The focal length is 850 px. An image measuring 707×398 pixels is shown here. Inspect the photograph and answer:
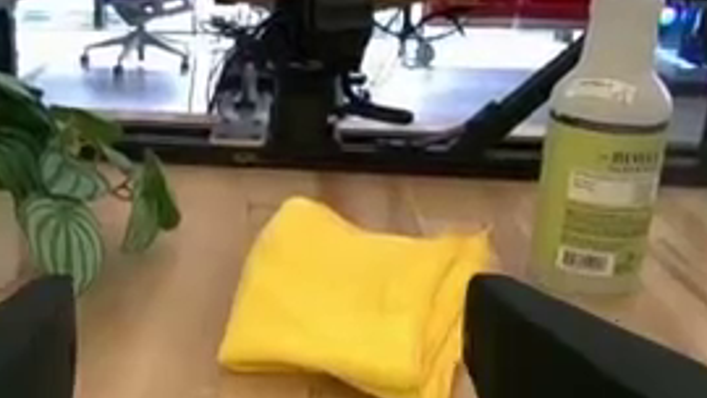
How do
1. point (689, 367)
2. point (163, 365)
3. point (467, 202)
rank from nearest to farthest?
point (689, 367), point (163, 365), point (467, 202)

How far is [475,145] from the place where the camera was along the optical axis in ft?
2.443

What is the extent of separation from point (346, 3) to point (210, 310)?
0.332 metres

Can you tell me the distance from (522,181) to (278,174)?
19.1 centimetres

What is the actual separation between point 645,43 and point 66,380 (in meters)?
0.450

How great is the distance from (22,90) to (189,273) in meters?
0.139

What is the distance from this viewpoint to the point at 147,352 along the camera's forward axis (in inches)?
15.78

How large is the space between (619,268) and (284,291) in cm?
18.7

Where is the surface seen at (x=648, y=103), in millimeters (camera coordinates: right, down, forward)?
(153, -52, 485)

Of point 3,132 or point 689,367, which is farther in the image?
point 3,132

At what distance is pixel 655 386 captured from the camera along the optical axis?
8.0 centimetres

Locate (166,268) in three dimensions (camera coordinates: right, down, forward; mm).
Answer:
(-108, 40, 478)

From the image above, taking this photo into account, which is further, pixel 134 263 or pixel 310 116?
pixel 310 116

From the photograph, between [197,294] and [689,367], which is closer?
[689,367]

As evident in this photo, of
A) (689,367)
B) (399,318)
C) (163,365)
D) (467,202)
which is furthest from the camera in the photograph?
(467,202)

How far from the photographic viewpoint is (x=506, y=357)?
10.1 centimetres

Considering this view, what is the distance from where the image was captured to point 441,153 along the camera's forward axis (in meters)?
0.727

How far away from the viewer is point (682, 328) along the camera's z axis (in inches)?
18.42

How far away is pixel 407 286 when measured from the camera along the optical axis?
1.578 ft

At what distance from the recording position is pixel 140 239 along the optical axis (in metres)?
0.500

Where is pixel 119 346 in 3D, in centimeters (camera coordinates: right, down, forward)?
(-11.4, 7.2, 40.0)

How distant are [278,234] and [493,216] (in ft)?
0.591

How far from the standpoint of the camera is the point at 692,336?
461mm
